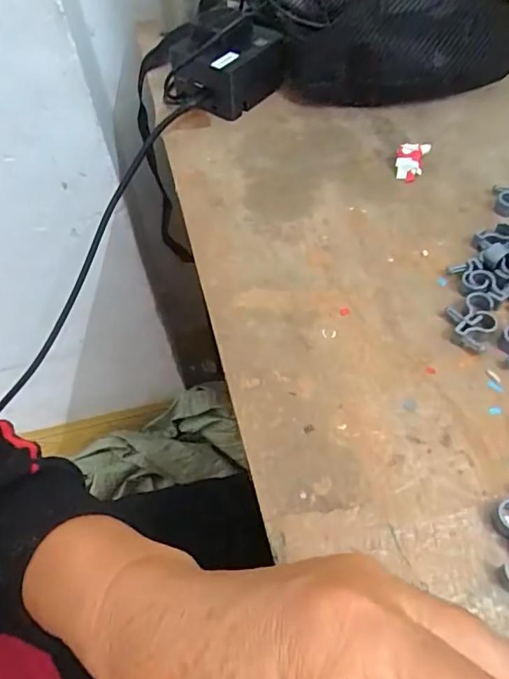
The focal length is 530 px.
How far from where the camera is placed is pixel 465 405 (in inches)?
11.19

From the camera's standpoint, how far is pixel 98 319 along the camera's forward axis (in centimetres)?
78.9

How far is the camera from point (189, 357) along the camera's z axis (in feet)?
3.660

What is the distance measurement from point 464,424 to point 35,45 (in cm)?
45.9

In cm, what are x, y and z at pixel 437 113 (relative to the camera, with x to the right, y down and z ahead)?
(15.1, -18.6, 43.7)

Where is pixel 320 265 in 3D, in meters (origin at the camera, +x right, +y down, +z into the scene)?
(0.044, -0.049, 0.350)

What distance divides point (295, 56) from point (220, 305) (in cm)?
26.5

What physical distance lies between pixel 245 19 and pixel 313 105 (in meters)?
0.092

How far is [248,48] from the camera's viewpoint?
1.452ft

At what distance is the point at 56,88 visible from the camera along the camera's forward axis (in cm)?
48.7

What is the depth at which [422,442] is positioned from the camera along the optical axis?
27.2 centimetres

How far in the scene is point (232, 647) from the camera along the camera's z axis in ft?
0.467

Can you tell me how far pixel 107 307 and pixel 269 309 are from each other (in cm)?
48.9

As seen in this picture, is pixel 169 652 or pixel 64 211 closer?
pixel 169 652

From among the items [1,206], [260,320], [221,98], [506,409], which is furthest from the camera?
[1,206]

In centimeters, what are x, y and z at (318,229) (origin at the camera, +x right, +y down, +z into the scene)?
(4.5, -7.8, 37.1)

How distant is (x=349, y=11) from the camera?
0.450 m

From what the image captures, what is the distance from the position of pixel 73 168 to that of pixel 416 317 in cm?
41.9

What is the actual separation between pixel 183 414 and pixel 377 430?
2.195 ft

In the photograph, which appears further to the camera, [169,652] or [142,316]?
[142,316]

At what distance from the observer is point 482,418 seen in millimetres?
279

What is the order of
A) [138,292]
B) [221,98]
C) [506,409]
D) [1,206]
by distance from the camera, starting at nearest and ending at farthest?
[506,409] → [221,98] → [1,206] → [138,292]
